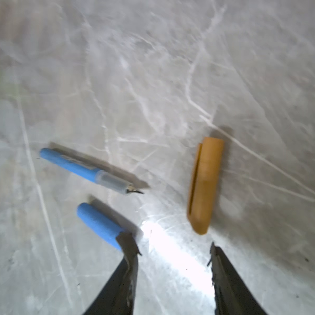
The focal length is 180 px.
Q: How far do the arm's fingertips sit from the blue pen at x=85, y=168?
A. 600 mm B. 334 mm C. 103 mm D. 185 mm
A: C
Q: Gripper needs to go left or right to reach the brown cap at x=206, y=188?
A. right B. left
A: A
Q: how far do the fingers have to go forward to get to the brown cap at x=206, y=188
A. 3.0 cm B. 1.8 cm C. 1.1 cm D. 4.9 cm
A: A
